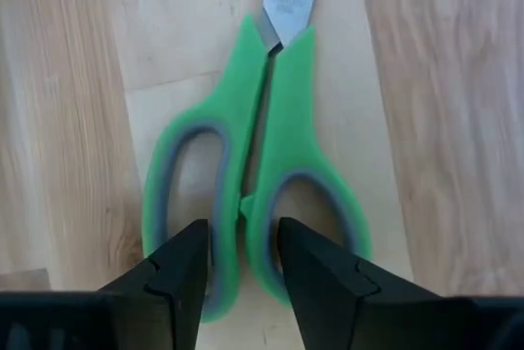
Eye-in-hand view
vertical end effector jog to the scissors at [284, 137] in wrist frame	Up by 33 millimetres.
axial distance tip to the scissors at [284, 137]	5 millimetres.
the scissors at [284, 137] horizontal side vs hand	Right.
